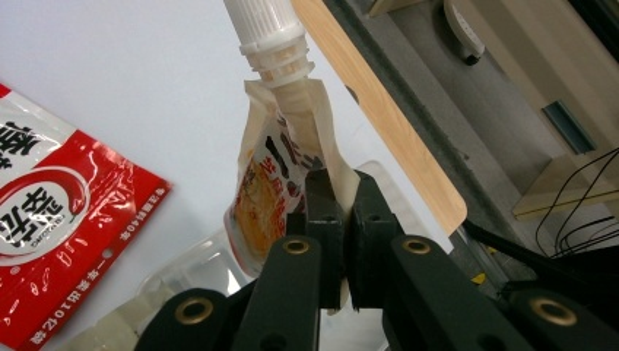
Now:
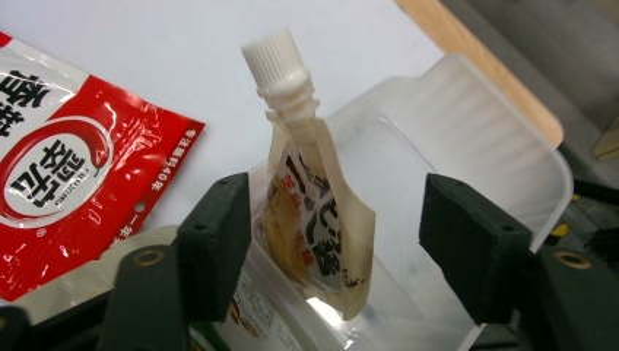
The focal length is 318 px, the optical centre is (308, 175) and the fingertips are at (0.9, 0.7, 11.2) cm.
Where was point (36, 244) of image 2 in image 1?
[10, 280]
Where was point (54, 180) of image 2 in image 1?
[33, 223]
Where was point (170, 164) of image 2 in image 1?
[138, 217]
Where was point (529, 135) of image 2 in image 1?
[422, 228]
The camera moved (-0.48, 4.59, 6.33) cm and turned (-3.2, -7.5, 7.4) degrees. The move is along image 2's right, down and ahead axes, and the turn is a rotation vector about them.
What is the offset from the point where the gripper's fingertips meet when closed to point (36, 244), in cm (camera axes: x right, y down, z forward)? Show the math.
Match in image 1: (10, 280)
Lens distortion: small
With the camera's turn undone = (10, 280) rotated by (3.2, 7.5, -7.4) degrees = (97, 282)
Parallax in x = 97 − 36 = 61 px
Pixels from centre = 97 − 308 = -211 px
Depth = (focal length × move right − pixels from centre × move ahead) / parallax = (318 × (-0.48) − (-211) × 6.33) / 61 = (-152.64 − (-1335.63)) / 61 = 1182.99 / 61 = 19.4 cm
Right of the camera ≈ -16.8 cm
Down from the camera ≈ 4.3 cm
From the fingertips = (right, down, depth) − fingertips = (-16.8, 4.3, 19.4) − (0.9, 0.7, 11.2) = (-17.7, 3.6, 8.2) cm
Between the fingers? no
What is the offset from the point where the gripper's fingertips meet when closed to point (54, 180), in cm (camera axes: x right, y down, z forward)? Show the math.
Match in image 1: (33, 223)
Lens distortion: small
With the camera's turn undone = (33, 223) rotated by (3.2, 7.5, -7.4) degrees = (107, 230)
Parallax in x = 107 − 54 = 53 px
Pixels from centre = 107 − 308 = -201 px
Depth = (focal length × move right − pixels from centre × move ahead) / parallax = (318 × (-0.48) − (-201) × 6.33) / 53 = (-152.64 − (-1272.33)) / 53 = 1119.69 / 53 = 21.1 cm
Right of the camera ≈ -17.0 cm
Down from the camera ≈ 0.4 cm
From the fingertips = (right, down, depth) − fingertips = (-17.0, 0.4, 21.1) − (0.9, 0.7, 11.2) = (-17.9, -0.3, 9.9) cm
Between the fingers? no
